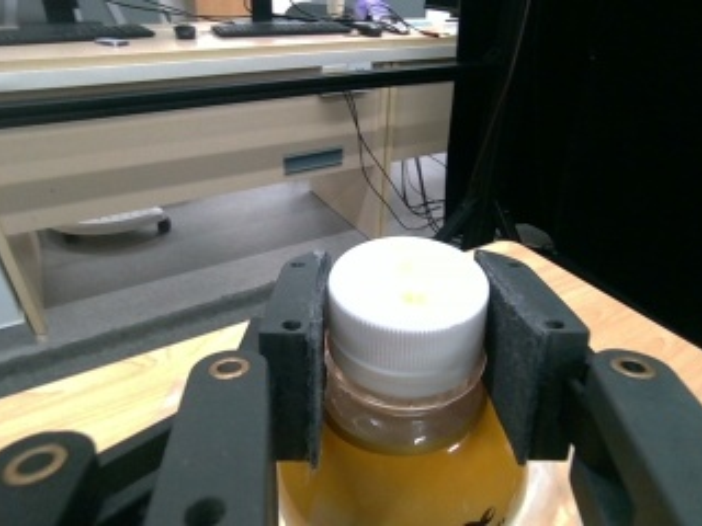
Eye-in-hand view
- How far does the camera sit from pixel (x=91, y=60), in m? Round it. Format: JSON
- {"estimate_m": 1.12}
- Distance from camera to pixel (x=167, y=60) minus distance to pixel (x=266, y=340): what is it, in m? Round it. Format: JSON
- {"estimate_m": 1.11}
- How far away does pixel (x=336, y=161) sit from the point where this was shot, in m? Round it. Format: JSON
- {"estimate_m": 1.61}
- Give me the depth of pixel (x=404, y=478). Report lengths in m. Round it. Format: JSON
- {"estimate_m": 0.08}
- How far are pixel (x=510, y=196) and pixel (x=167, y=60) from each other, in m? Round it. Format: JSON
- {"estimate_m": 1.11}
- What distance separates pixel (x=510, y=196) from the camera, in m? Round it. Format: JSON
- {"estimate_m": 1.60}
